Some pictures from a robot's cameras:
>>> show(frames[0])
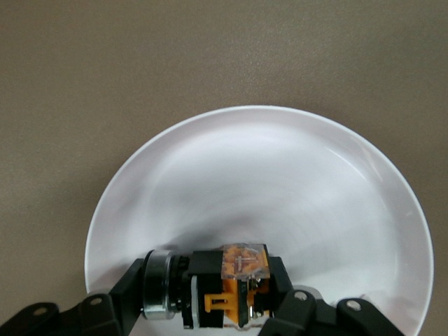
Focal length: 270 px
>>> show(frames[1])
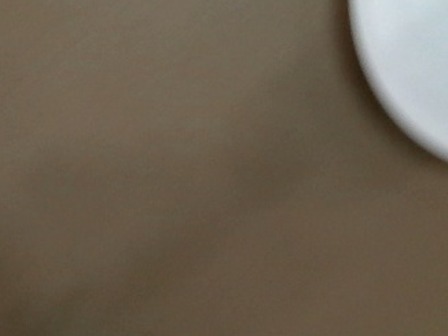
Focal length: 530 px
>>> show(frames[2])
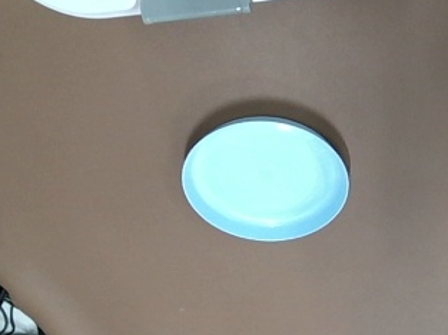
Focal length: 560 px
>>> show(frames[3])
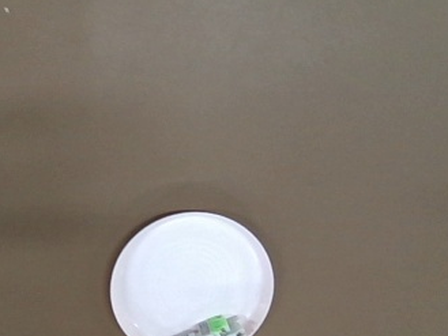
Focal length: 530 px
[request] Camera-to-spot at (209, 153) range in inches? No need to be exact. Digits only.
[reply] 23
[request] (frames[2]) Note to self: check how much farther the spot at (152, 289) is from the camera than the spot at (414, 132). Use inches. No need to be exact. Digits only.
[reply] 10
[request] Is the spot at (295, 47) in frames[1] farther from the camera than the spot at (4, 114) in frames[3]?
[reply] No
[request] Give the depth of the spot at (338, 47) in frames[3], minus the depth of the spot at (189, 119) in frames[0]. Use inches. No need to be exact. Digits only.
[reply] 17
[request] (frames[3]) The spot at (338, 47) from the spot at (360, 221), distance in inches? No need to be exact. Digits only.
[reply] 8
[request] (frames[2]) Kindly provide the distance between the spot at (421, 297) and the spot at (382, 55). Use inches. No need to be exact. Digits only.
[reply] 16
